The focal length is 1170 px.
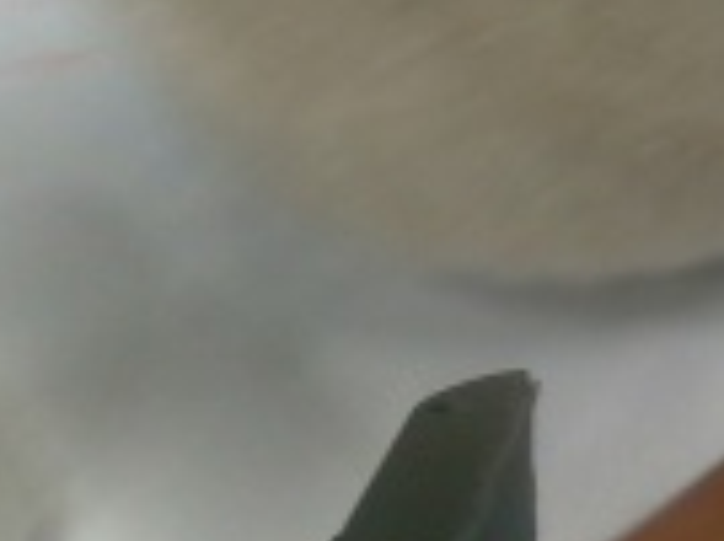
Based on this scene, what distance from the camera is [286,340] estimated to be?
0.214m

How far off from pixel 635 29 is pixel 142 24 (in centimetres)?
7.0

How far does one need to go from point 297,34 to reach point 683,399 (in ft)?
0.260

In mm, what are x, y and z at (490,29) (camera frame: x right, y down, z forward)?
(15, -27, 137)

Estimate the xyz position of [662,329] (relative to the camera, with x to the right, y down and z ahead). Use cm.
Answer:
(4.9, 0.9, 18.7)

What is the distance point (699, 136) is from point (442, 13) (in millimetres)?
37

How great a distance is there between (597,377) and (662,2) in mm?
72

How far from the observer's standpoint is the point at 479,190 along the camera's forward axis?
161 mm

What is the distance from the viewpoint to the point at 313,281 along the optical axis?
22.2 cm

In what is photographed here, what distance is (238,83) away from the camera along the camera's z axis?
0.545 feet

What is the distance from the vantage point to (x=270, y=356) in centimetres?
21.3

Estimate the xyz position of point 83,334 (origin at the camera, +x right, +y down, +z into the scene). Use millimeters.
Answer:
(-49, 13, 232)

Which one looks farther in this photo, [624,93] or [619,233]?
[619,233]

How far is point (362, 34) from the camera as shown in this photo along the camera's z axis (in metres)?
0.143

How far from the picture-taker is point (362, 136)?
16.0 centimetres

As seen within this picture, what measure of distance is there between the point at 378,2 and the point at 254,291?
0.314 ft

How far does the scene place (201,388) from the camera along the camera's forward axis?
0.702ft

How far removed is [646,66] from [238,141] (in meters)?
0.070

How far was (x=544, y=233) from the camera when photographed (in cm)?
16.7
